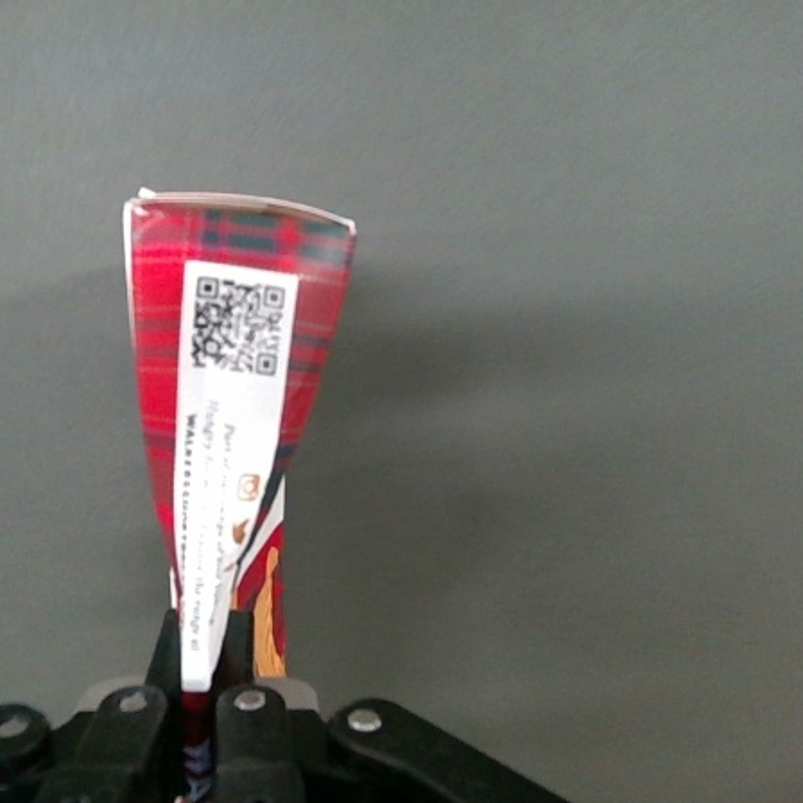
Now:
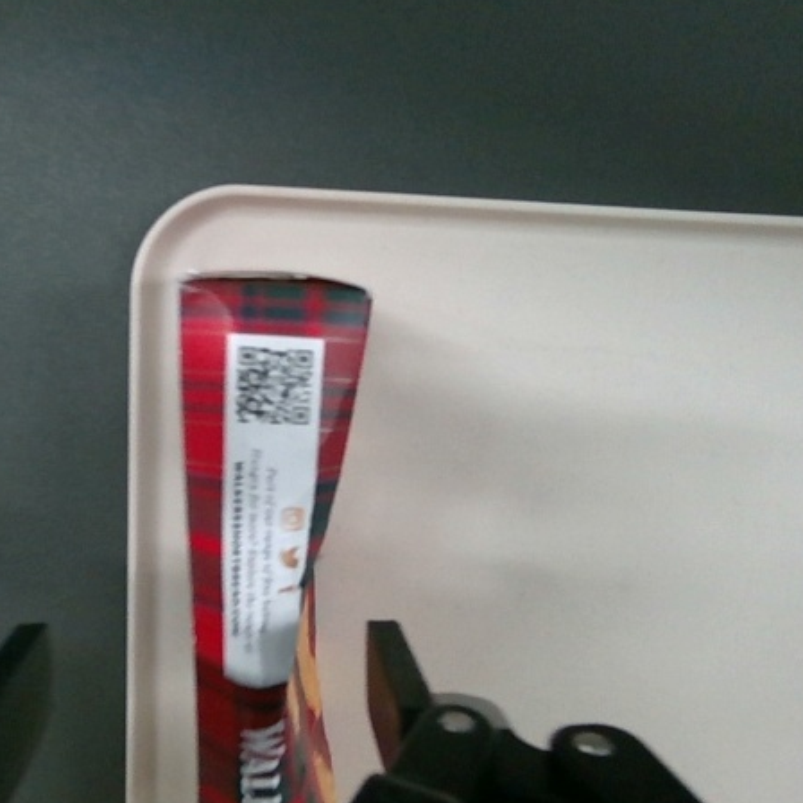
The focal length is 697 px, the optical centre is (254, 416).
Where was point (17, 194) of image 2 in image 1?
out of view
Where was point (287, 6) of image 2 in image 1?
out of view
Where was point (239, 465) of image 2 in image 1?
moved
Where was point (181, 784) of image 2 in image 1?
out of view
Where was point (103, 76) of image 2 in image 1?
out of view
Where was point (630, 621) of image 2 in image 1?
out of view
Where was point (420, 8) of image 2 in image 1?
out of view
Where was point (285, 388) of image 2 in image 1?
moved
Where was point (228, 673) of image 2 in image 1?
moved
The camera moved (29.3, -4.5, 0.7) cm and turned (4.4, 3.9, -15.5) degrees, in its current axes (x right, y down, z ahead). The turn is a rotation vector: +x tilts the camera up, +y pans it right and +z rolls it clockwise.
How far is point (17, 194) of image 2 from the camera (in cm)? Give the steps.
In image 1: out of view, so can't triangulate
Depth ≈ 23.3 cm
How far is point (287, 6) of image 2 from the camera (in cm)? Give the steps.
In image 1: out of view, so can't triangulate
Depth ≈ 22.4 cm
